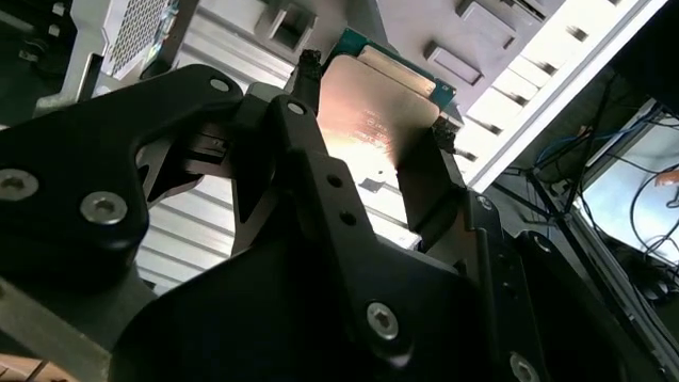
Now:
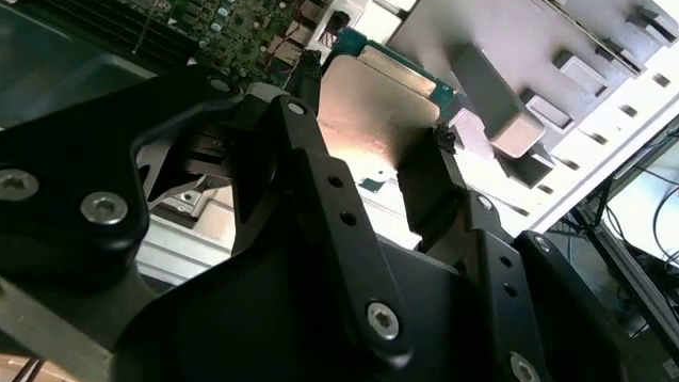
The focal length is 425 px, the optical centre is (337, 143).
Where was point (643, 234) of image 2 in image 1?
[620, 224]
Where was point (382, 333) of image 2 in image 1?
on the gripper
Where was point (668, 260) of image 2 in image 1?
[647, 252]
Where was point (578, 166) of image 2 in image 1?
[500, 131]
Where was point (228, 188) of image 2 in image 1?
hidden
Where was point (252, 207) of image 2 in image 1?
on the gripper
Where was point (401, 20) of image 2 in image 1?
out of view
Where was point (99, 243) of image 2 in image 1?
on the gripper
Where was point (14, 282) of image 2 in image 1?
on the gripper
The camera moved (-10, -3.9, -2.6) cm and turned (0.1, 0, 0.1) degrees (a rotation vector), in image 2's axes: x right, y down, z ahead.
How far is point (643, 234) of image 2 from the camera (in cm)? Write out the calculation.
Match in image 1: (620, 224)
Lens distortion: small
Corrected for the turn = (620, 224) rotated by (-0.1, 0, -0.1) degrees = (620, 224)
Disparity in x = 620 − 643 = -23 px
Pixels from centre = 620 − 337 = 283 px
Depth = (focal length × move right − pixels from centre × move ahead) ÷ disparity = (425 × (-10) − 283 × (-2.6)) ÷ (-23) = (-4250 − (-735.8)) ÷ (-23) = -3514.2 ÷ (-23) = 152.8 cm
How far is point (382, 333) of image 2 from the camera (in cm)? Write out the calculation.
Match in image 1: it moves with the camera, so can't triangulate
Depth by eye ≈ 6.1 cm
